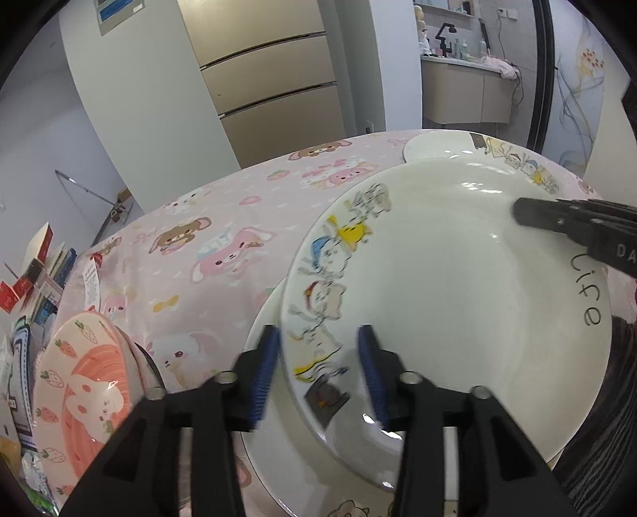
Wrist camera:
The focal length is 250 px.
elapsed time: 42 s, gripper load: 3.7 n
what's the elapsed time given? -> 42 s
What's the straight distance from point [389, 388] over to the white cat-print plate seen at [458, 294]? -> approx 10.0 centimeters
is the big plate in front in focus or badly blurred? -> mostly in focus
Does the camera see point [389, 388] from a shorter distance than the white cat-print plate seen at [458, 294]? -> Yes
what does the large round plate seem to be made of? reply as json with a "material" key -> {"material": "glazed ceramic"}
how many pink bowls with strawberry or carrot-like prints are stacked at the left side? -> there look to be two of them.
